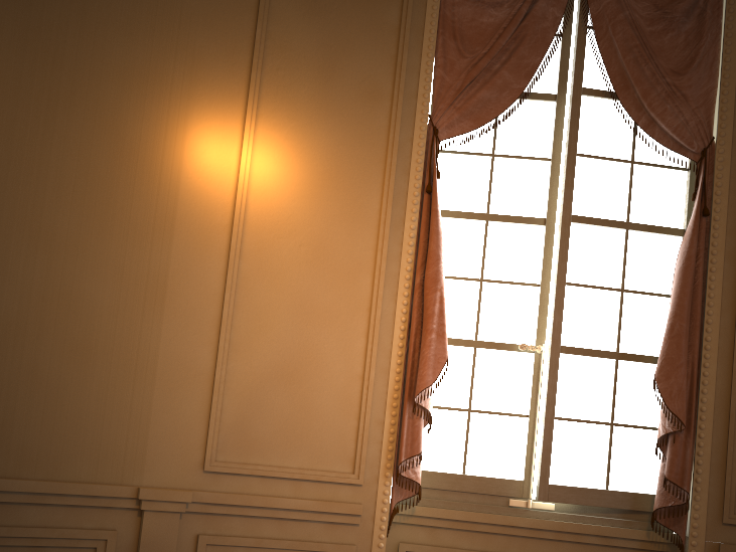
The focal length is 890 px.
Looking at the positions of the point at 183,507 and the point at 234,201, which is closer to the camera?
the point at 183,507

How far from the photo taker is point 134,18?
3836 mm

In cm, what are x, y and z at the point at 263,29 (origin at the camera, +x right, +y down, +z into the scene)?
(-46, -108, 406)

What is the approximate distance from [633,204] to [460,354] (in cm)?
108

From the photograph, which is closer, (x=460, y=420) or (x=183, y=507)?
(x=183, y=507)

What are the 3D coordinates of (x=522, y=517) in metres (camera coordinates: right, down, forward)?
(0.71, 1.12, 4.05)

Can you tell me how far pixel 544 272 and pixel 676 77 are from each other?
1063 millimetres

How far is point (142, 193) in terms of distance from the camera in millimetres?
3762

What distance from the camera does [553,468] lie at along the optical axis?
158 inches

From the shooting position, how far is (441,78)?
4238 mm

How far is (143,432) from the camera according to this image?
3.64 metres

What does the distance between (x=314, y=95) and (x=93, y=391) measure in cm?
163

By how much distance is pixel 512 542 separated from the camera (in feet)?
13.3

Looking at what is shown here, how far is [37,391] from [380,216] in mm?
1646

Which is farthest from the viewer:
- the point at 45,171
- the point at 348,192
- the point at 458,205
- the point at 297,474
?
the point at 458,205

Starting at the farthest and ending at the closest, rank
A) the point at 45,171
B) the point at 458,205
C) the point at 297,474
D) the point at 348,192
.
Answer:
the point at 458,205
the point at 348,192
the point at 297,474
the point at 45,171

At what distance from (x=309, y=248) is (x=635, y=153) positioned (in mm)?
1635

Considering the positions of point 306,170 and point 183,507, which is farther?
point 306,170

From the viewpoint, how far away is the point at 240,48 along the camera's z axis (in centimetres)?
403

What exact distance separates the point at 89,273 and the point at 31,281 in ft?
0.73

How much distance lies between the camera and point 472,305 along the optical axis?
429 cm

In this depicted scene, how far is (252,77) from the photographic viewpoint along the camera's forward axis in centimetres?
401

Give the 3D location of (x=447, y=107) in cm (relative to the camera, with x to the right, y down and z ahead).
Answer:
(37, -78, 421)
